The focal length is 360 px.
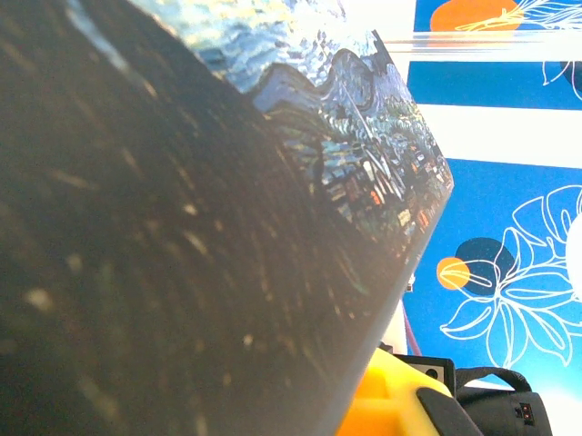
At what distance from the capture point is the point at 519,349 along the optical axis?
2.118 ft

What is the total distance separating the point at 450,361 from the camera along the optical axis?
0.19 meters

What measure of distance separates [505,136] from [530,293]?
30.6 cm

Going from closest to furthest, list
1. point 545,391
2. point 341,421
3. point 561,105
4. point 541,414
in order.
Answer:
point 341,421 < point 541,414 < point 545,391 < point 561,105

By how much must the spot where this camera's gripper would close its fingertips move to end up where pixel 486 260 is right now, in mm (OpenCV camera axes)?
(370, 50, 588)

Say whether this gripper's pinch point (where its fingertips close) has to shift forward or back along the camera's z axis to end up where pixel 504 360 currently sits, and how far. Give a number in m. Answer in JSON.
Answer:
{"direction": "forward", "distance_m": 0.556}

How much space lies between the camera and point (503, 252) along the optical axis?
67.5cm

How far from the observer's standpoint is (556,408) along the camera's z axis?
621 mm

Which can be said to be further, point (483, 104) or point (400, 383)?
point (483, 104)

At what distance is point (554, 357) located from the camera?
0.63m

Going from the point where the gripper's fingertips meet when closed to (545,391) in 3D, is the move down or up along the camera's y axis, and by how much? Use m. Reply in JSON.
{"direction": "down", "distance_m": 0.276}

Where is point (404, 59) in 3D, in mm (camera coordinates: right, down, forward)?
(245, -343, 777)

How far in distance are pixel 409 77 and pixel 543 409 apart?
0.70 metres

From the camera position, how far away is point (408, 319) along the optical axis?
0.70 meters

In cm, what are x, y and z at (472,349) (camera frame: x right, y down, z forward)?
(33.9, 25.1, 66.6)

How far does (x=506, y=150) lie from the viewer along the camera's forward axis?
70.1 cm

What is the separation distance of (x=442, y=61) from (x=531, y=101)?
0.19 metres

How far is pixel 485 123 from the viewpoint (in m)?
0.72

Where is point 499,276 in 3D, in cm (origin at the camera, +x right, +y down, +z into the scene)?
(39.2, 11.4, 67.0)

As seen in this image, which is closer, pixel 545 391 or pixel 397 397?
pixel 397 397

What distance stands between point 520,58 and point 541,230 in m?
0.35

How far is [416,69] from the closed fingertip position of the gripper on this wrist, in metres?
0.81

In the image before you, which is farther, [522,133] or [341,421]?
[522,133]

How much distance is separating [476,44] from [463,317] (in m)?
0.55

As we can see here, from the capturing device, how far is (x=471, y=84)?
737 millimetres

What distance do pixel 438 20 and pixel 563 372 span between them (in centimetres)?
68.7

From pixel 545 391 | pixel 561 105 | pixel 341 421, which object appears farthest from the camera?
pixel 561 105
